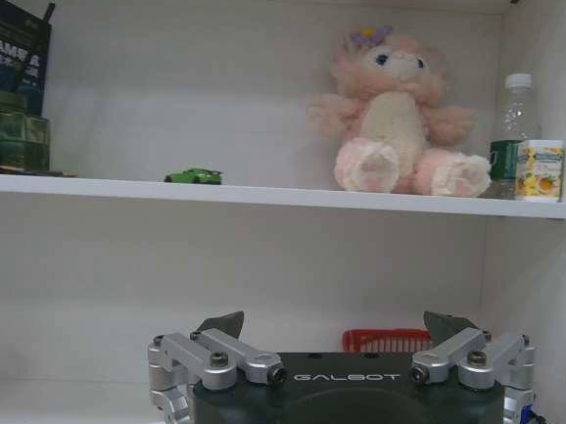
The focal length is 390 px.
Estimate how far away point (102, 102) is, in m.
0.643
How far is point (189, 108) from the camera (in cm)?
64.9
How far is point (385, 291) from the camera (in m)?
0.684
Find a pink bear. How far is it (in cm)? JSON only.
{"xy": [390, 122], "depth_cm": 53.9}
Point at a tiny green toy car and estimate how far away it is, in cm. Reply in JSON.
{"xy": [194, 175], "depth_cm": 50.1}
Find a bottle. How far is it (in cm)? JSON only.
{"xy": [516, 122], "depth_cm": 52.7}
